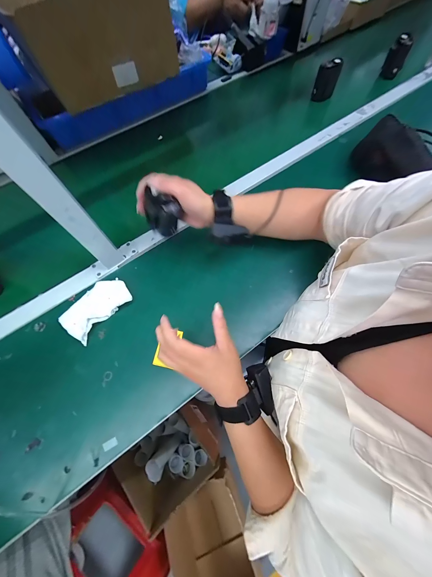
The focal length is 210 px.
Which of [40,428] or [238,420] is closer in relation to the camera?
[238,420]

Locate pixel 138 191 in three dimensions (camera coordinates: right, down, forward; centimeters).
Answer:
(-13.0, -16.2, 35.4)

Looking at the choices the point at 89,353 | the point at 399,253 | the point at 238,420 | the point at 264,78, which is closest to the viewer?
the point at 399,253

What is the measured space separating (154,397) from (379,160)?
2.245 feet

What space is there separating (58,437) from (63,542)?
0.323m

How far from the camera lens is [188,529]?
76.6cm

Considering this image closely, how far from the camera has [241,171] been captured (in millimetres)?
1020

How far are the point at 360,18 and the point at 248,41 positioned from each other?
1.669 ft

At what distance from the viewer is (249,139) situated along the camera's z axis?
864mm

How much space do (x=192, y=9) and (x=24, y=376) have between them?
1473 mm

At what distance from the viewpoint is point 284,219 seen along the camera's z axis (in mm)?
417

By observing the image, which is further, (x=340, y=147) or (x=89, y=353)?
(x=340, y=147)

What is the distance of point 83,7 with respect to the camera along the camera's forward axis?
0.438 meters

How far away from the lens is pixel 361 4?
0.794 metres

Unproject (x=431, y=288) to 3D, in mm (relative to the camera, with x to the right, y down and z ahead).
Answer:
(151, 0, 148)

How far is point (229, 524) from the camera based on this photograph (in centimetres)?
82.8

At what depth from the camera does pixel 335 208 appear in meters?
0.337

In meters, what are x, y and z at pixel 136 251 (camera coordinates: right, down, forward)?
(-0.172, -0.080, 0.460)

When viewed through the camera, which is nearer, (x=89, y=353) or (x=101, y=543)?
(x=89, y=353)

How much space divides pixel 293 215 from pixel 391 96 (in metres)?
0.625

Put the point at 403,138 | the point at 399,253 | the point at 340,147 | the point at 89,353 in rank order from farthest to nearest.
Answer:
the point at 340,147 → the point at 403,138 → the point at 89,353 → the point at 399,253

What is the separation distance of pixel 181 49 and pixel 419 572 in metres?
1.037

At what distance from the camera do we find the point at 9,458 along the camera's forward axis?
1.049 ft
